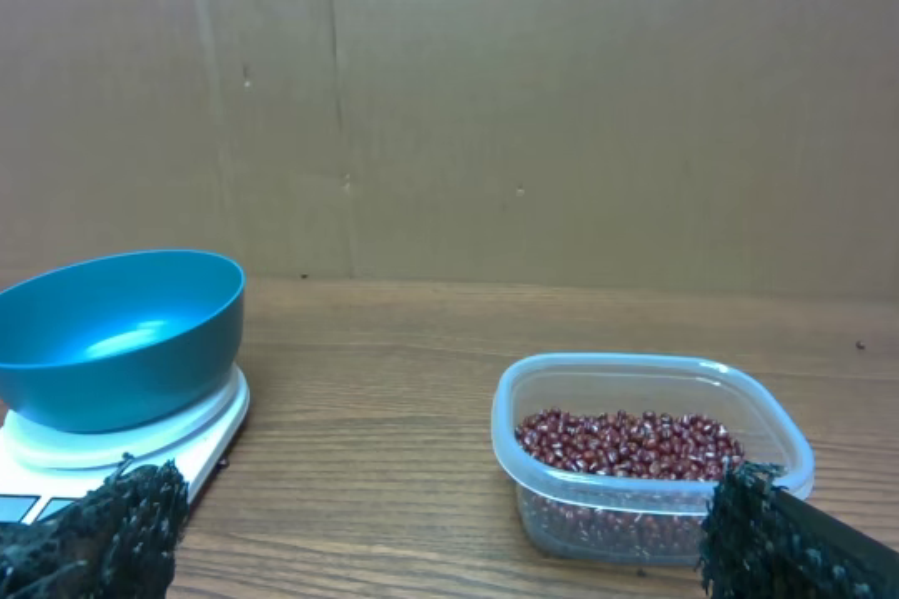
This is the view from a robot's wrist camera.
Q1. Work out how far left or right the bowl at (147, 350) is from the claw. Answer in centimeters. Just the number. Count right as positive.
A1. -17.2

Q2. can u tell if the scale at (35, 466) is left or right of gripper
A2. left

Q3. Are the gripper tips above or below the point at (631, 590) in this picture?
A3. above

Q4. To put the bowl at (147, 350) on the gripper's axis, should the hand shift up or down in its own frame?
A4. down

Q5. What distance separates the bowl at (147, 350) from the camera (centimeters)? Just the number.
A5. 30.1

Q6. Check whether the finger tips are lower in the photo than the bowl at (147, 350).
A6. yes

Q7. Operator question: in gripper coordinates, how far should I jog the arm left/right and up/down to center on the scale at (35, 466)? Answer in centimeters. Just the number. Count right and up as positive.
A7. (-25.0, -15.5)

